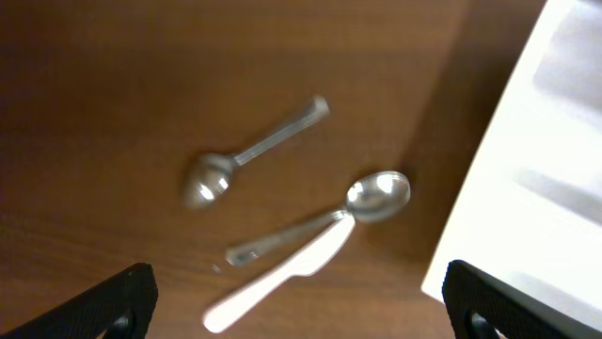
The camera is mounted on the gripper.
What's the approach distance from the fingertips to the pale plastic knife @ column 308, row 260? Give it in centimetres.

About 16.2 cm.

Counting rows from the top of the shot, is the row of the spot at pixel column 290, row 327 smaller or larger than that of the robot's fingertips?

Larger.

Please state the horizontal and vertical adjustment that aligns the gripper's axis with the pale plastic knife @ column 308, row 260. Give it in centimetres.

0.6 cm right and 14.1 cm down.

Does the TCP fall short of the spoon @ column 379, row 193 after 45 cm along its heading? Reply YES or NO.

NO.

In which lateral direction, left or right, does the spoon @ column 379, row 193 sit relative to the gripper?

Right.

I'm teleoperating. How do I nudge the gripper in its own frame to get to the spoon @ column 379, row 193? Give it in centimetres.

8.0 cm right, 8.7 cm down and 20.1 cm forward.

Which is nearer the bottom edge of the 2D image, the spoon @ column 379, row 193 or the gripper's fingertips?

The gripper's fingertips.

